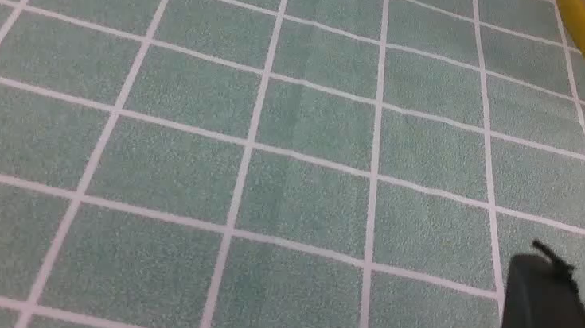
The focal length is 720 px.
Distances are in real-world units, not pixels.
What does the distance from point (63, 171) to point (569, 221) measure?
183 millimetres

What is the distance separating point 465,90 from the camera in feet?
1.007

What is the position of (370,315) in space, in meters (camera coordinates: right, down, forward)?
(0.024, 0.047, 0.223)

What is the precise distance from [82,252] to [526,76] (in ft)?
0.697

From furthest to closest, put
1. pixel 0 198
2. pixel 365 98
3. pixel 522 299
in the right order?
pixel 365 98 > pixel 0 198 > pixel 522 299

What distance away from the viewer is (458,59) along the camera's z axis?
1.051 ft

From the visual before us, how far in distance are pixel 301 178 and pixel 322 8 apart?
0.332ft

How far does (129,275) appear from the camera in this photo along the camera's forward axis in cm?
21.1

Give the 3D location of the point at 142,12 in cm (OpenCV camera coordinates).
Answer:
(-5.9, -6.0, 28.5)

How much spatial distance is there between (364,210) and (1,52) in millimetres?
137

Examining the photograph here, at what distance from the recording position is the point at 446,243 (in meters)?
0.250

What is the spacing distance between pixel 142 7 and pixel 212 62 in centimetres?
3.8

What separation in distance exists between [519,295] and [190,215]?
142 millimetres

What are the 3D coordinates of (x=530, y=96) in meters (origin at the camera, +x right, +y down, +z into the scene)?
(0.107, -0.030, 0.317)

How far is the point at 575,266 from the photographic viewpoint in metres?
0.256

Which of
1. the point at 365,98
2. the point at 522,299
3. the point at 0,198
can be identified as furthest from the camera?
the point at 365,98

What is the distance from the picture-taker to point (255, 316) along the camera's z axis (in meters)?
0.214

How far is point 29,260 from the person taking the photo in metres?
0.207

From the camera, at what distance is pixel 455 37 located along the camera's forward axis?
1.085ft

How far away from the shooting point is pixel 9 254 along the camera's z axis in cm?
20.7

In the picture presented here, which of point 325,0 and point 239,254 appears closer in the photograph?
point 239,254

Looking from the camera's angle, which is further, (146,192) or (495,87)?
(495,87)
